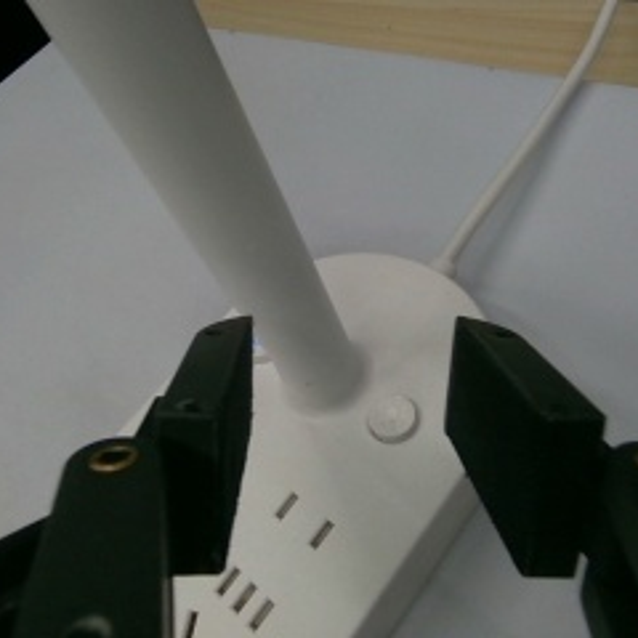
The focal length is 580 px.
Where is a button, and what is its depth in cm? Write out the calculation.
Location: (392, 418)
Endpoints: (368, 420), (416, 420)
Span in pixels = 416 - 368 = 48 px
Physical span ~ 1.3 cm
Distance from the camera = focal length * physical span / span in pixels = 580 * 1.3 / 48 = 15.7 cm
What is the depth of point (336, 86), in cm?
31.8
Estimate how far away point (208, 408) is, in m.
0.073
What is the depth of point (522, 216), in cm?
22.5
